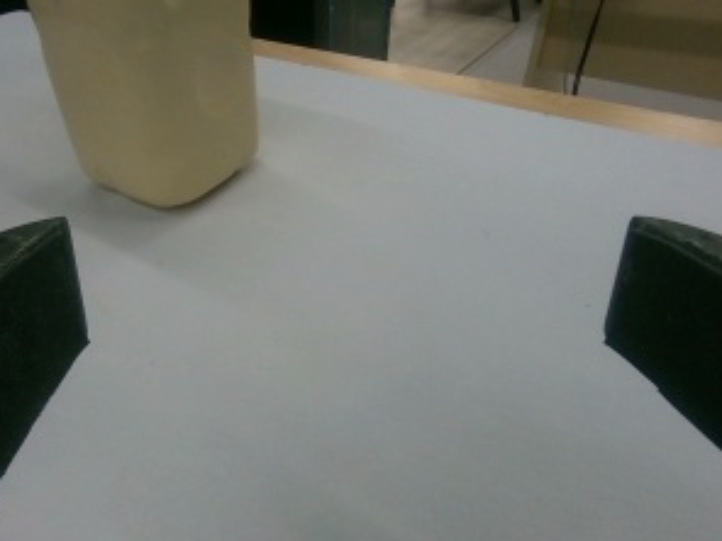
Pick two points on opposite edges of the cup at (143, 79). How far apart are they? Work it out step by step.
Actual size ≈ 9.7 cm
Edges: (55, 87), (252, 71)
Apparent size = √((252 - 55)² + (87 - 71)²) = 198 px
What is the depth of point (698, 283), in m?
0.072
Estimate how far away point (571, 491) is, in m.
0.156
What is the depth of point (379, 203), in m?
0.286
